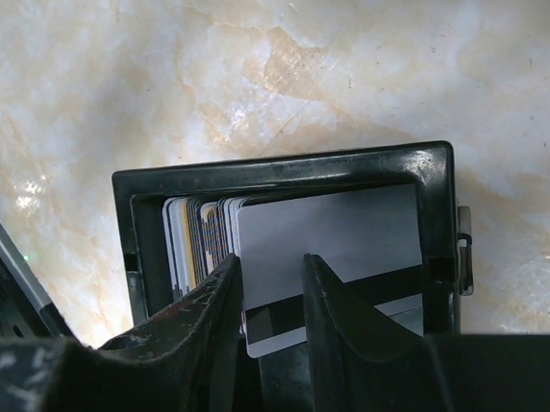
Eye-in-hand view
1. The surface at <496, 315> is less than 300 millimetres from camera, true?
Yes.
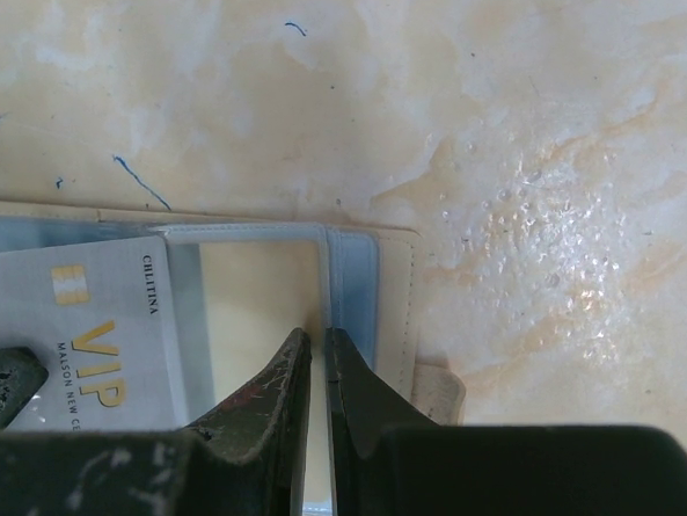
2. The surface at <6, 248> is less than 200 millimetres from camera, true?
Yes.
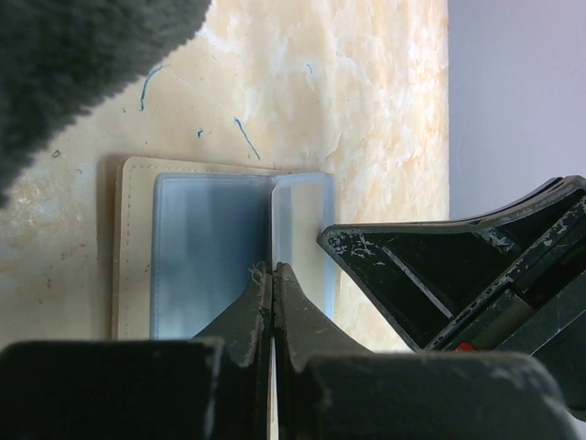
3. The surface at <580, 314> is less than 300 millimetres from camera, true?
Yes.
